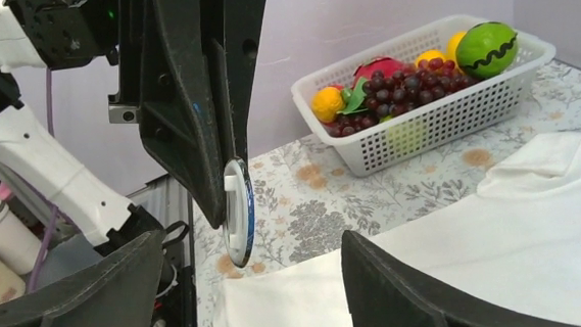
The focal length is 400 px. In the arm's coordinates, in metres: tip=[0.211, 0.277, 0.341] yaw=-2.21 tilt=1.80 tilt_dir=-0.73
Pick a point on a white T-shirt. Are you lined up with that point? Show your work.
White T-shirt: pixel (504, 244)
Where the gripper would land if lowered straight down: (250, 240)
Offset right in the picture ≈ 0.197 m
Offset up in the picture ≈ 0.230 m
Picture right, in the arm's axes = (cos(yaw), sin(yaw)) = (cos(-2.21), sin(-2.21)) = (-0.597, -0.803)
Picture up, in the arm's axes = (-sin(yaw), cos(yaw)) = (0.803, -0.597)
Move = offset right × picture right + offset up × picture up = 0.197 × (-0.597, -0.803) + 0.230 × (0.803, -0.597) = (0.067, -0.296) m
Goal = tip + move = (0.211, 0.277) + (0.067, -0.296) = (0.278, -0.019) m
Length of the move = √(0.067² + (-0.296)²) = 0.303 m
Lined up (within 0.02 m)? 0.303 ≥ 0.02, so no
